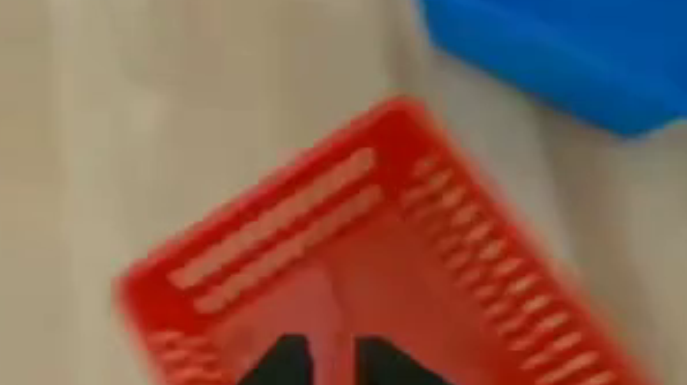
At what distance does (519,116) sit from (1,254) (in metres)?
0.209

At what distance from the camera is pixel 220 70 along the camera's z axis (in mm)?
307

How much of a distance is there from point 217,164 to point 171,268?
2.89 inches

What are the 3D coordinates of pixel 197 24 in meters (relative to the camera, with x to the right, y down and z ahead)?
(-0.062, -0.071, 0.315)

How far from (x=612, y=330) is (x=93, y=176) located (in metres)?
0.202

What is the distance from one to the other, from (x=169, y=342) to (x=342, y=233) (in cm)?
8.0

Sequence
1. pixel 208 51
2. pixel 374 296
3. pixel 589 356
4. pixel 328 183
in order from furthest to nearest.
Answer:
pixel 208 51, pixel 374 296, pixel 328 183, pixel 589 356

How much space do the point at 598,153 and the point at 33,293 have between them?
22.1 centimetres

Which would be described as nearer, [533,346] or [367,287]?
[533,346]

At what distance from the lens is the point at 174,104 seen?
30.2 cm

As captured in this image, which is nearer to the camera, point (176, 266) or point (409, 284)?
point (176, 266)

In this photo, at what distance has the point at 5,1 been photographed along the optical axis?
32.3cm

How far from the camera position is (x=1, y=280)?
279 millimetres

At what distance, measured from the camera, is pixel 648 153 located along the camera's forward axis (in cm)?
29.0

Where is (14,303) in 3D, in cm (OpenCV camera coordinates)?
(-12.7, 4.3, 27.5)

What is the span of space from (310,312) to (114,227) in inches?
3.32

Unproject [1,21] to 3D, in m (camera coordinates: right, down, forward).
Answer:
(-0.151, -0.075, 0.319)

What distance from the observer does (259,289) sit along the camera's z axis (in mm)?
270

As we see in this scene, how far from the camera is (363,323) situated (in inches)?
10.62

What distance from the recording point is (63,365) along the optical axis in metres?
0.267

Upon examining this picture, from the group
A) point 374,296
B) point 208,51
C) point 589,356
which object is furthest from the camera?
point 208,51

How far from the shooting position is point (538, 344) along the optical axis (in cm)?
24.7

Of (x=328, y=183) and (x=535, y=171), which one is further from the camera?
(x=535, y=171)
